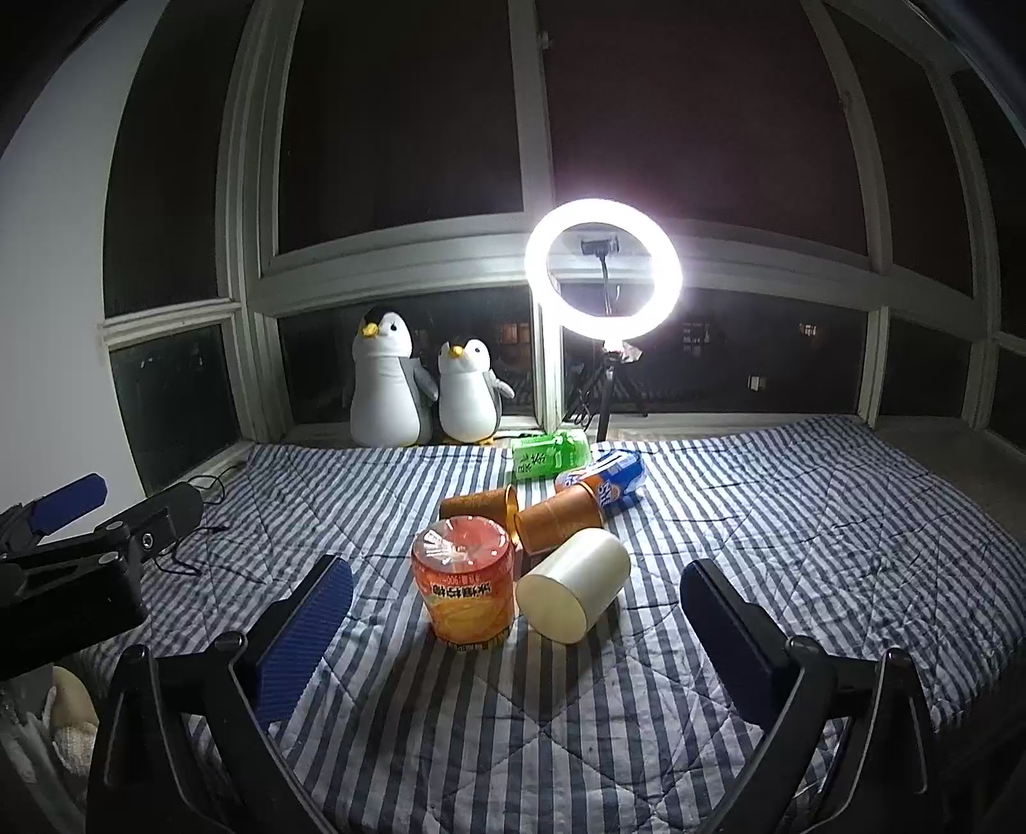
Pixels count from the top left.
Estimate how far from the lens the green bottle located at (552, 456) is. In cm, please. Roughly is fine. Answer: 63 centimeters
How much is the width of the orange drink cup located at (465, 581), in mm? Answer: 84 millimeters
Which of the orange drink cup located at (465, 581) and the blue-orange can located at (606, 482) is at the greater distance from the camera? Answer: the blue-orange can
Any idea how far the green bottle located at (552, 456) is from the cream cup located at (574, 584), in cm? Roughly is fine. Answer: 33 centimeters
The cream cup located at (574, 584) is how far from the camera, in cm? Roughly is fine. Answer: 31 centimeters
